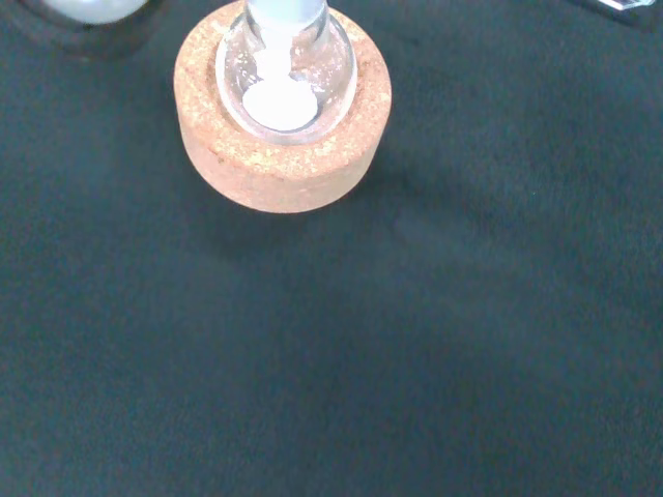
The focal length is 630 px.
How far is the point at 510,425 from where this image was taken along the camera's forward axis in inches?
8.89

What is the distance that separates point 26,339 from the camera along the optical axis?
0.695 feet

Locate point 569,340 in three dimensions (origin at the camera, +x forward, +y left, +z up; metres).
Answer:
(0.241, -0.089, -0.034)

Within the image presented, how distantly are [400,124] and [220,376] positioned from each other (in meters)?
0.127

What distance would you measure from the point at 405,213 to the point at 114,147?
115mm

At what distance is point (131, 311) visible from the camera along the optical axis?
0.220m

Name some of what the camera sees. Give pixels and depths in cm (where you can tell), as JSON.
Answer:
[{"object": "flask", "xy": [285, 78], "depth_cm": 21.6}, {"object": "cork ring", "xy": [281, 165]}]

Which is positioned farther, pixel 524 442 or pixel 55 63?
pixel 55 63

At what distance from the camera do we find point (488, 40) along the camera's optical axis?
0.951ft

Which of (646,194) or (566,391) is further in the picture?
(646,194)

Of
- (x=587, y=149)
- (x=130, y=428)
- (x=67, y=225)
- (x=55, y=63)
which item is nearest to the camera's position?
(x=130, y=428)

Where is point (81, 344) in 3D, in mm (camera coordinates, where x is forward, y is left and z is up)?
(214, 85, -32)

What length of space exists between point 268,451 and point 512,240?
0.124 m

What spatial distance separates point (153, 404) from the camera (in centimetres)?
21.0

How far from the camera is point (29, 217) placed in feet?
0.745

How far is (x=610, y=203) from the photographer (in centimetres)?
26.7

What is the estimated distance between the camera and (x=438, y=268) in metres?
0.244

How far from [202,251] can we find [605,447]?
161 millimetres
